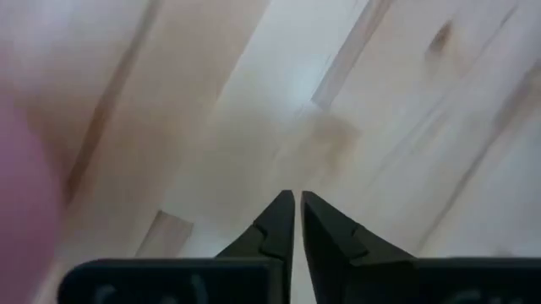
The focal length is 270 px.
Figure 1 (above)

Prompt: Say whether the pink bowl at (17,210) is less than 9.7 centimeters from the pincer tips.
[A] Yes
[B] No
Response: [B]

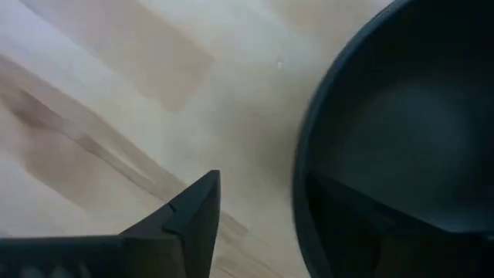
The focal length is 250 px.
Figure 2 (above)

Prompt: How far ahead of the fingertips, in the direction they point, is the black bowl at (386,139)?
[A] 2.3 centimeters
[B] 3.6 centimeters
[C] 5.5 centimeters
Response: [B]

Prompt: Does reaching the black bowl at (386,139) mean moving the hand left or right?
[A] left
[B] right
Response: [B]

